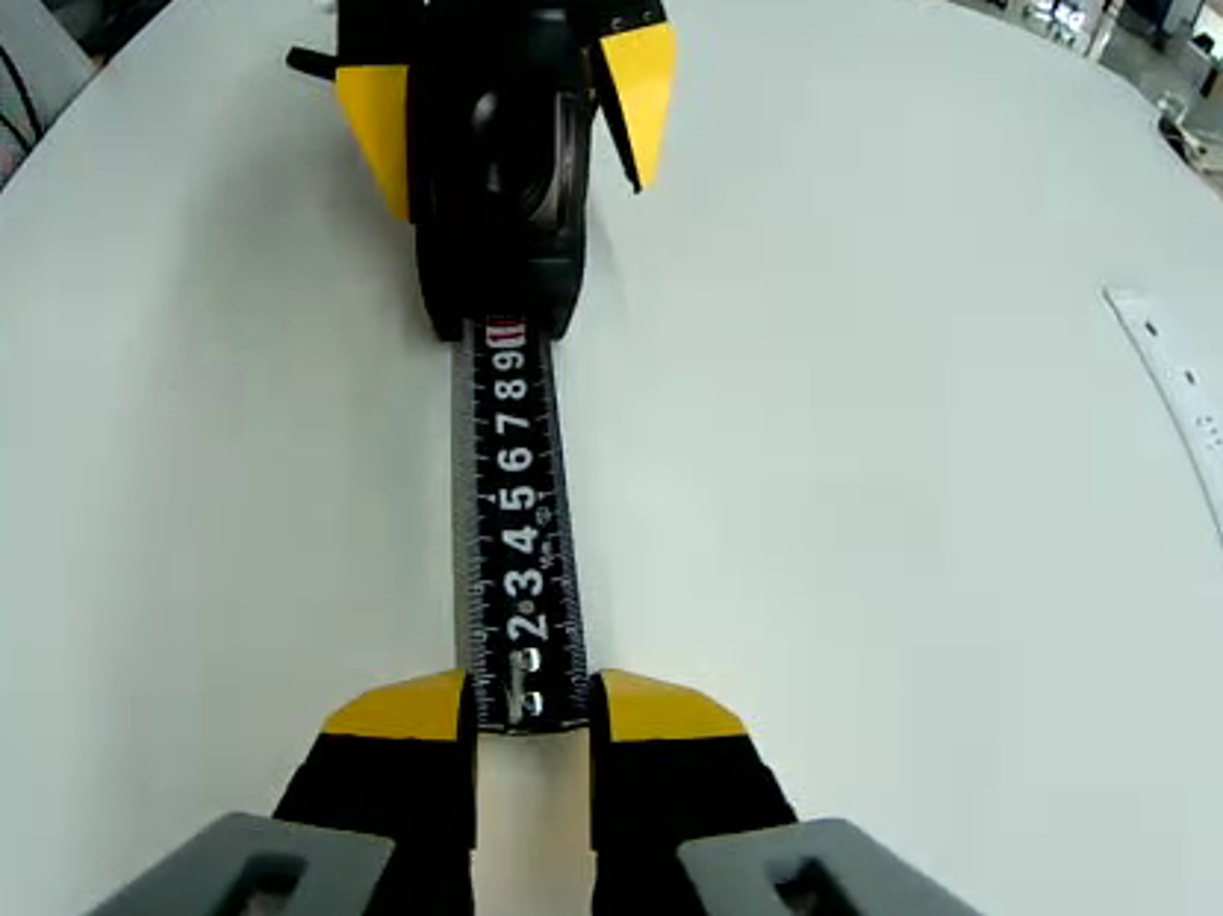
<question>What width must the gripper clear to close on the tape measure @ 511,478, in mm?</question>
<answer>24 mm</answer>
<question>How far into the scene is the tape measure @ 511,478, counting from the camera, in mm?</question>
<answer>140 mm</answer>
